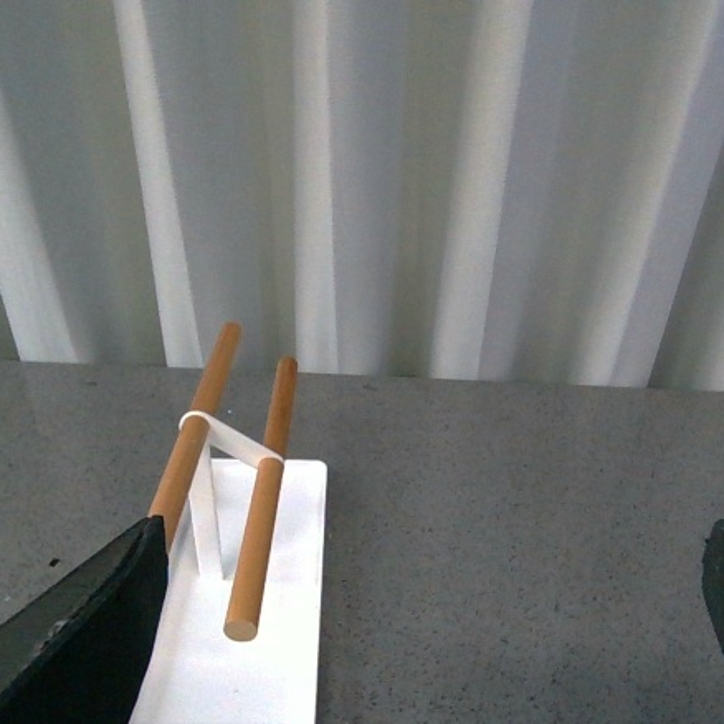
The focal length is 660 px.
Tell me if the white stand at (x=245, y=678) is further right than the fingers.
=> no
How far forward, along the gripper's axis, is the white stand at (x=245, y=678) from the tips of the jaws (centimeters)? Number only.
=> 17.6
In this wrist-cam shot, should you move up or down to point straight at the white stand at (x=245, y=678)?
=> down
